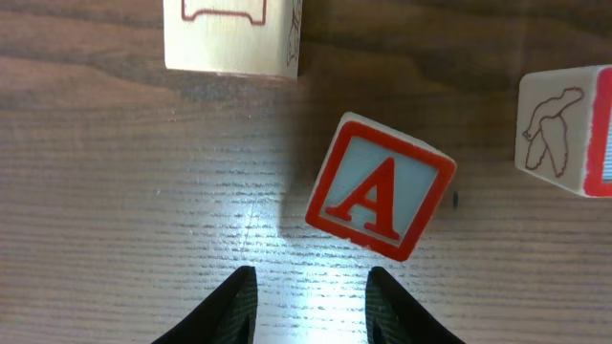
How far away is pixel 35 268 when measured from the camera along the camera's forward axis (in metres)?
0.133

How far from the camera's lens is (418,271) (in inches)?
4.48

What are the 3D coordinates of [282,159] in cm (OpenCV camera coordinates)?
(-0.9, -0.5, 10.9)

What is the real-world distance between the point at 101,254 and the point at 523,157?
0.524 feet

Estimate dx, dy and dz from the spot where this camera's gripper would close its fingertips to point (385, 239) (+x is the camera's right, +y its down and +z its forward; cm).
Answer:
(2.2, -1.6, -1.2)

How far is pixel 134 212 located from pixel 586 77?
0.145 metres

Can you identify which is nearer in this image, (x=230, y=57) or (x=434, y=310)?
(x=230, y=57)

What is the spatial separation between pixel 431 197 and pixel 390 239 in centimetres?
1.6

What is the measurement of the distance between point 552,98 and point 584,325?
0.089 metres

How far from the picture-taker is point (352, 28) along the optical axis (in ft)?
0.315

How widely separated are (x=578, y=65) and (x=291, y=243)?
0.108 meters

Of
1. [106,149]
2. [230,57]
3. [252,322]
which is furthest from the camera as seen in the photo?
[106,149]

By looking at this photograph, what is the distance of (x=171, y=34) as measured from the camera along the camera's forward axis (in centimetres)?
7.3

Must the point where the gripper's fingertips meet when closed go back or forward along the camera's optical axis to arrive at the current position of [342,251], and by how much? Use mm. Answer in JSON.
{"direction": "forward", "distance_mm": 20}

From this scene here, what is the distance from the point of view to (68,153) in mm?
117

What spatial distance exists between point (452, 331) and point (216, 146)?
11.3cm

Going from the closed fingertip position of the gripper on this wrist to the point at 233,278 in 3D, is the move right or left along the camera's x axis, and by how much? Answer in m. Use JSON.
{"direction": "left", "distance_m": 0.019}

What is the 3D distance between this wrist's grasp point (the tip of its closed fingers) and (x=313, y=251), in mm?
22

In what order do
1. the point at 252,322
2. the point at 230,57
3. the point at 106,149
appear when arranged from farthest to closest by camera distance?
1. the point at 106,149
2. the point at 252,322
3. the point at 230,57

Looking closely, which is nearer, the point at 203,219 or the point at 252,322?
the point at 252,322

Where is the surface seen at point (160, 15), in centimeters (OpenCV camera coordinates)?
(-4.9, -5.1, 10.1)

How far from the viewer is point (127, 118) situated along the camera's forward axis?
11.1 cm

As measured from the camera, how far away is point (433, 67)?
0.096 metres

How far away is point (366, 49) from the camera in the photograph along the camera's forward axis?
0.097 metres

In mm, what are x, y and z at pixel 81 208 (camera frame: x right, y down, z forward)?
(-90, 15, 123)

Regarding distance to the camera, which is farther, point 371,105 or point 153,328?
point 153,328

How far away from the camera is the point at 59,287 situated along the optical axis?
134mm
